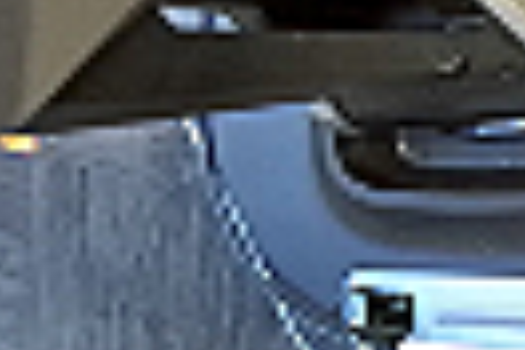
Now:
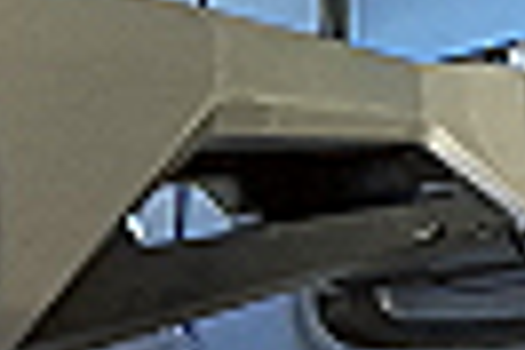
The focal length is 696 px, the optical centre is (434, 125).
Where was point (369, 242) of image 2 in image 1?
[396, 69]
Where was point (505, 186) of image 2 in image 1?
out of view
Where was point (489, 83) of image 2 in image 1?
out of view
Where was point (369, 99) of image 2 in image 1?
out of view
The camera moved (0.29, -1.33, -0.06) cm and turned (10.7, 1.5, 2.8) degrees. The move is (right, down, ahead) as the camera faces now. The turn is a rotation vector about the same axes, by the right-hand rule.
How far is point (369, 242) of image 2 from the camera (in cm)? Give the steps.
Match in image 1: (396, 69)
Lens distortion: small
Without the rotation = (396, 69) rotated by (-10.7, -1.5, -2.8) degrees = (378, 202)
Parallax in y = 202 - 242 = -40 px
Pixels from centre = 202 - 125 = 77 px
Depth = (focal length * move down - pixels from centre * move ahead) / parallax = (696 * (-1.33) - 77 * (-0.06)) / (-40) = (-925.68 - (-4.62)) / (-40) = -921.06 / (-40) = 23.0 cm
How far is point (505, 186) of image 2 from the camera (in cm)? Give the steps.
Match in image 1: out of view, so can't triangulate
Depth ~ 30.0 cm
